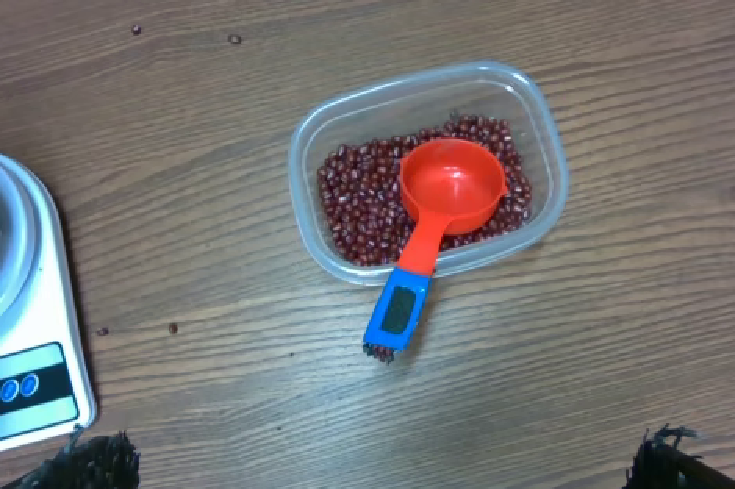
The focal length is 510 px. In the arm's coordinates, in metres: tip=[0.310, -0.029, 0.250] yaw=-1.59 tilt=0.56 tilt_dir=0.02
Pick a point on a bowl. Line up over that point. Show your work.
Bowl: pixel (410, 102)
Where the gripper would land: (397, 379)
Gap right in the image ~ 0.008 m
Gap up in the image ~ 0.174 m
Image right, in the arm's axes = (cos(yaw), sin(yaw)) = (cos(-1.59), sin(-1.59)) = (-0.019, -1.000)
Image up, in the arm's axes = (-sin(yaw), cos(yaw)) = (1.000, -0.019)
Move = gap right * image right + gap up * image up = 0.008 * (-0.019, -1.000) + 0.174 * (1.000, -0.019) = (0.174, -0.011) m
Target = tip + move = (0.310, -0.029) + (0.174, -0.011) = (0.484, -0.040) m
Length of the move = sqrt(0.174**2 + (-0.011)**2) = 0.174 m
Lined up before moving (within 0.02 m)? 0.174 >= 0.02, so no
